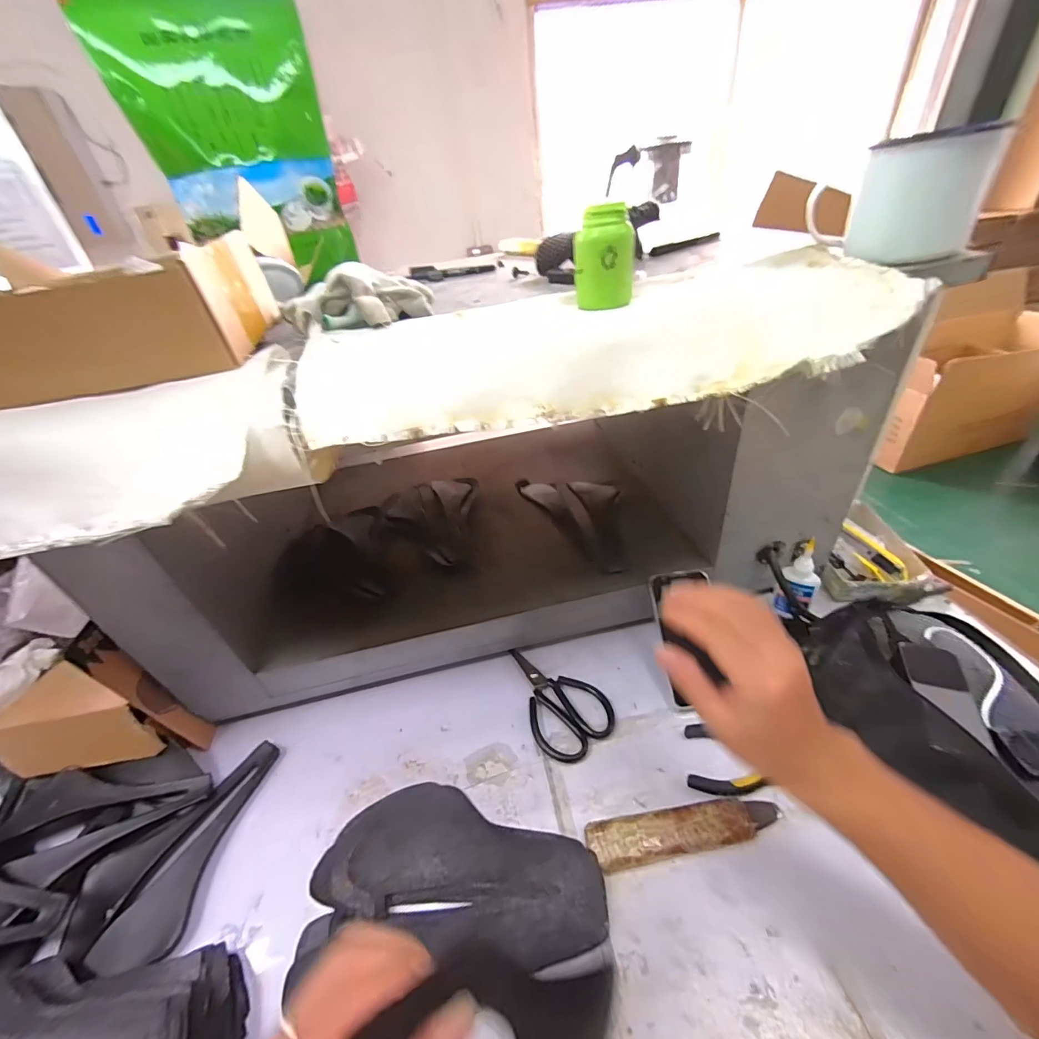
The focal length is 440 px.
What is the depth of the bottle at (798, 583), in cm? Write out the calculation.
Edges: (813, 540), (786, 619)
True span across the line of sight ≈ 11.1 cm
Apparent span = sqrt((813 - 786)^2 + (619 - 540)^2) = 83 px
Distance = focal length * true span / apparent span = 440 * 11.1 / 83 = 58.8 cm
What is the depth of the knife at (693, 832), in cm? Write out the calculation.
Edges: (590, 849), (779, 811)
True span across the line of sight ≈ 19.1 cm
Apparent span = sqrt((779 - 590)^2 + (849 - 811)^2) = 193 px
Distance = focal length * true span / apparent span = 440 * 19.1 / 193 = 43.5 cm
